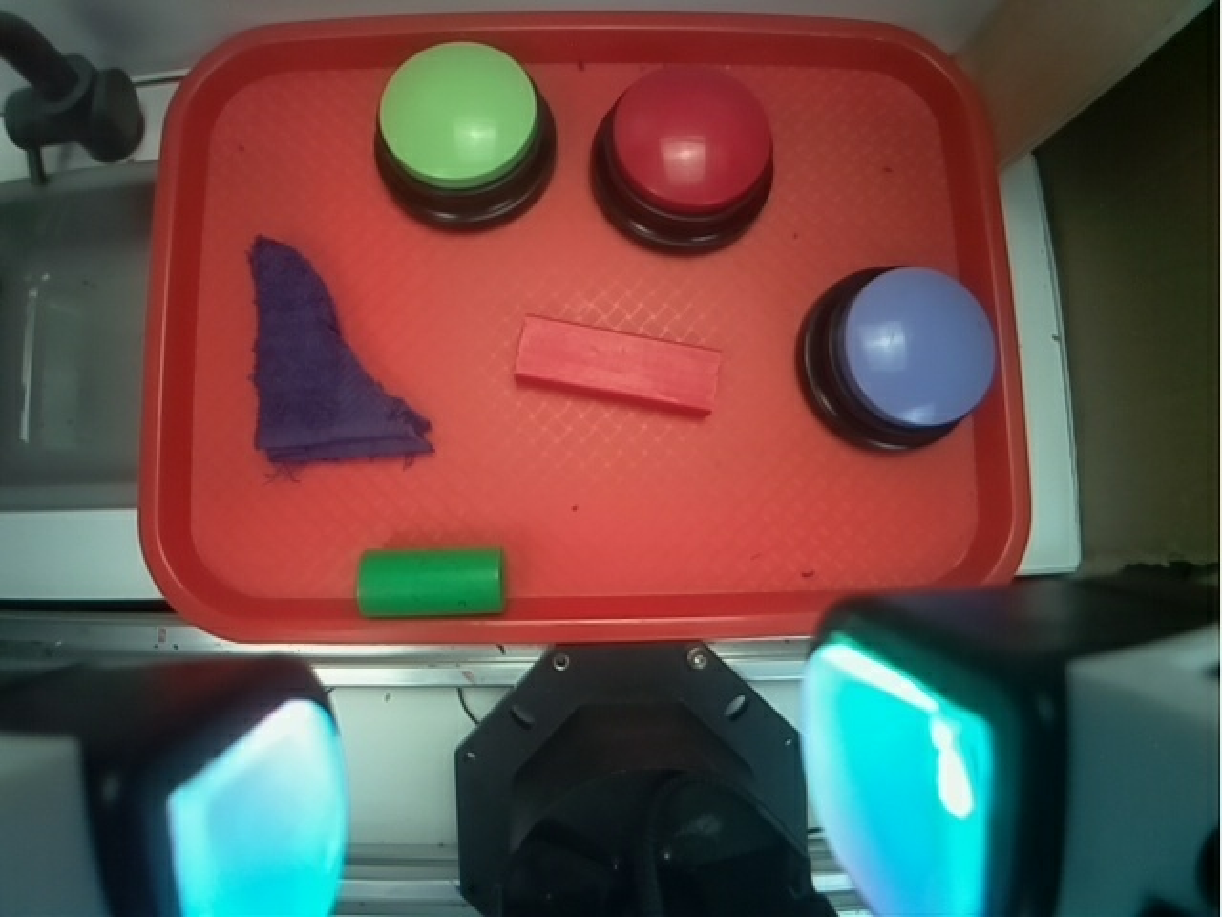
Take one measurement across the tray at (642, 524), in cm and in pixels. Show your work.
Real span ~ 40.8 cm
Opposite edges: (149, 328), (1012, 328)
Span in pixels = 1012 - 149 = 863 px
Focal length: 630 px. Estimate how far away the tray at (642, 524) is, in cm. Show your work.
Depth = focal length * real span / span in pixels = 630 * 40.8 / 863 = 29.8 cm
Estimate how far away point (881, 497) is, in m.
0.297
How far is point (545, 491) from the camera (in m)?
0.294
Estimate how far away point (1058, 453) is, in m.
0.309
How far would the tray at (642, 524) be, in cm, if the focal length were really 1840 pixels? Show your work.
Depth = focal length * real span / span in pixels = 1840 * 40.8 / 863 = 87.0 cm
